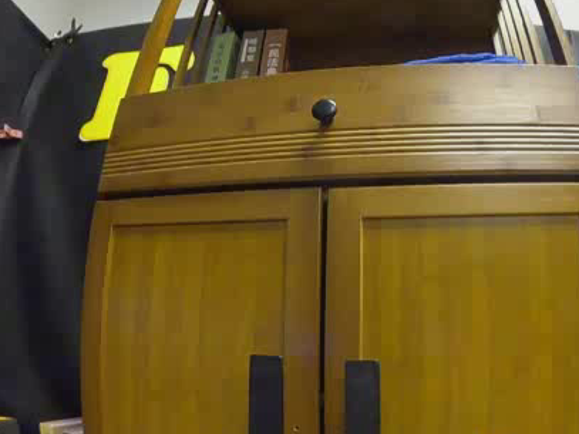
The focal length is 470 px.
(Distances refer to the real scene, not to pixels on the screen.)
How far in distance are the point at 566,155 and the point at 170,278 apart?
42.6 centimetres

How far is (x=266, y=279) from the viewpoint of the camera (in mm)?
434

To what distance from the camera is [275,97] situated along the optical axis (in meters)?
0.502

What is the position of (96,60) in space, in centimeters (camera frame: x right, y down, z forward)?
(-55.8, -49.7, 114.2)

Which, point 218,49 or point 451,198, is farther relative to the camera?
point 218,49

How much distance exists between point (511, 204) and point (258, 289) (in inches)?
10.14

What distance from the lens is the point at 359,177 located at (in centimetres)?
43.9

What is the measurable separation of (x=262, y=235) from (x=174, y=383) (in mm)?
193

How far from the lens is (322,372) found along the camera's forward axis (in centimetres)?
39.7

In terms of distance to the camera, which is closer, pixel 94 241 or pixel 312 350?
pixel 312 350

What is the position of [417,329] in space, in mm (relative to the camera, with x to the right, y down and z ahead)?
(111, 113, 379)

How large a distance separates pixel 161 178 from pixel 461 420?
414mm

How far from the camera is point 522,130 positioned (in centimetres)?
40.7

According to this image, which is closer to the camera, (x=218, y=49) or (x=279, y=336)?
(x=279, y=336)

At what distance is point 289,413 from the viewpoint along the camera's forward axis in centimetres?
38.8

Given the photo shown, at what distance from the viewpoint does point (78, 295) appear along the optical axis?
975 mm

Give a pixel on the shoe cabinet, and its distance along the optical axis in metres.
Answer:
(359, 288), 0.406 metres

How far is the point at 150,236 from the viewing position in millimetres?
482
